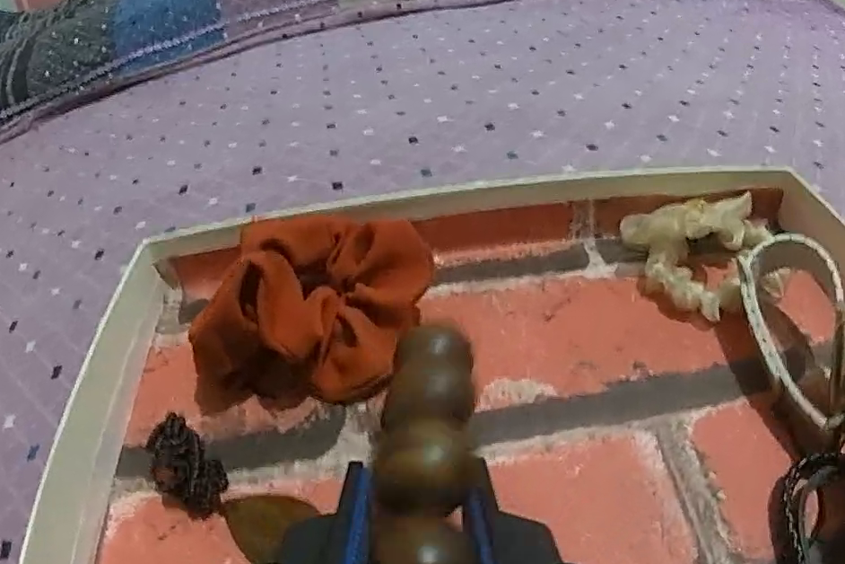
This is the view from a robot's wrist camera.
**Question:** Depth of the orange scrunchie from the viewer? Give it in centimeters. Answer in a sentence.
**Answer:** The camera is 19.5 centimetres from the orange scrunchie.

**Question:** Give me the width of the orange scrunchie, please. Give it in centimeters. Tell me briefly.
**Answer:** Looks like 7.4 centimetres.

